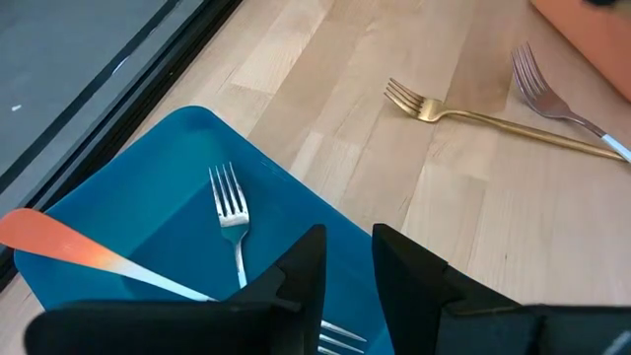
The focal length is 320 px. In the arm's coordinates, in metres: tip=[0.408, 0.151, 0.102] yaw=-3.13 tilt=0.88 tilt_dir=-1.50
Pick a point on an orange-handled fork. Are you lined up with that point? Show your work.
Orange-handled fork: pixel (69, 250)
Spot straight below the gripper: (347, 296)
Gap right in the image ≈ -0.148 m
Gap up in the image ≈ 0.014 m
Image right, in the arm's axes = (cos(yaw), sin(yaw)) = (cos(-3.13), sin(-3.13)) = (-1.000, -0.012)
Image up, in the arm's axes = (-sin(yaw), cos(yaw)) = (0.012, -1.000)
Move = gap right × image right + gap up × image up = -0.148 × (-1.000, -0.012) + 0.014 × (0.012, -1.000) = (0.148, -0.012) m
Goal = tip + move = (0.408, 0.151) + (0.148, -0.012) = (0.556, 0.139) m
Length of the move = √(0.148² + (-0.012)²) = 0.148 m
Lined up (within 0.02 m)? 0.148 ≥ 0.02, so no
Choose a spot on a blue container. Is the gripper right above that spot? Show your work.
Blue container: pixel (149, 248)
Spot straight below the gripper: (347, 296)
Gap right in the image ≈ -0.141 m
Gap up in the image ≈ 0.035 m
Image right, in the arm's axes = (cos(yaw), sin(yaw)) = (cos(-3.13), sin(-3.13)) = (-1.000, -0.012)
Image up, in the arm's axes = (-sin(yaw), cos(yaw)) = (0.012, -1.000)
Move = gap right × image right + gap up × image up = -0.141 × (-1.000, -0.012) + 0.035 × (0.012, -1.000) = (0.141, -0.033) m
Goal = tip + move = (0.408, 0.151) + (0.141, -0.033) = (0.549, 0.118) m
Length of the move = √(0.141² + (-0.033)²) = 0.145 m
Lined up (within 0.02 m)? 0.145 ≥ 0.02, so no
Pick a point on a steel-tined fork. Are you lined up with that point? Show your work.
Steel-tined fork: pixel (232, 211)
Spot straight below the gripper: (347, 296)
Gap right in the image ≈ -0.081 m
Gap up in the image ≈ 0.059 m
Image right, in the arm's axes = (cos(yaw), sin(yaw)) = (cos(-3.13), sin(-3.13)) = (-1.000, -0.012)
Image up, in the arm's axes = (-sin(yaw), cos(yaw)) = (0.012, -1.000)
Move = gap right × image right + gap up × image up = -0.081 × (-1.000, -0.012) + 0.059 × (0.012, -1.000) = (0.082, -0.058) m
Goal = tip + move = (0.408, 0.151) + (0.082, -0.058) = (0.490, 0.093) m
Length of the move = √(0.082² + (-0.058)²) = 0.100 m
Lined up (within 0.02 m)? 0.100 ≥ 0.02, so no
